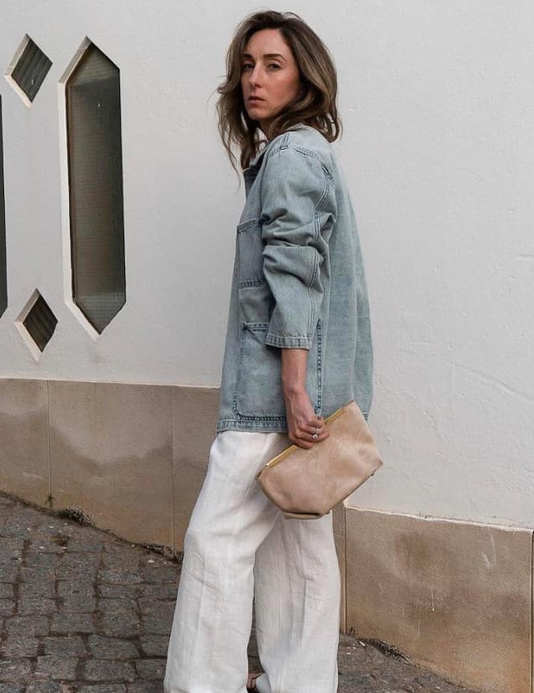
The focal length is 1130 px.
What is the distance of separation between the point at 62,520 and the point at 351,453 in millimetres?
2461

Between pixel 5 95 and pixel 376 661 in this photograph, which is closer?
pixel 376 661

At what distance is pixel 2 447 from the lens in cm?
531

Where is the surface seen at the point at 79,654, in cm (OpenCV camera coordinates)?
(-60, 98, 361)

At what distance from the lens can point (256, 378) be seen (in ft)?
9.47

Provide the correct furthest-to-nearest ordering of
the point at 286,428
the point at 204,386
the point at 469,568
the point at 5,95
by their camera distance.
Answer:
1. the point at 5,95
2. the point at 204,386
3. the point at 469,568
4. the point at 286,428

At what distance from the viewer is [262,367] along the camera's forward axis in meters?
2.89

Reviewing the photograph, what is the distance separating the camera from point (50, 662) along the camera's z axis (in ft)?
11.6

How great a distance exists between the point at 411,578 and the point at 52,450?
2.04m

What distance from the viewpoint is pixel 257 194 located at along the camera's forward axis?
2.92 m

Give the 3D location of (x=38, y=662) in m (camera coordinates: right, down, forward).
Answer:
(-0.71, 0.98, 3.52)

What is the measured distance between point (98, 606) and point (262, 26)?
7.11 ft

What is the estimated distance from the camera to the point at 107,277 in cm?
486

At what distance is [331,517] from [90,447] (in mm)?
1876

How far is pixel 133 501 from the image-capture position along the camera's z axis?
4719mm

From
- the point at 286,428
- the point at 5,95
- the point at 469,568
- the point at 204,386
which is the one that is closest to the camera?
the point at 286,428

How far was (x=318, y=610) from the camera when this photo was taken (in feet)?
10.5

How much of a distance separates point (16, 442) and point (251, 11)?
2.30 metres

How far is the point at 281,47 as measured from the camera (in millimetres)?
2947

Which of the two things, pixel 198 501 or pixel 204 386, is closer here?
pixel 198 501

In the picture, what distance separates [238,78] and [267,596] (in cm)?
146

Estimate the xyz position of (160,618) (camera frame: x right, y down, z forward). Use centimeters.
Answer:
(-37, 95, 398)
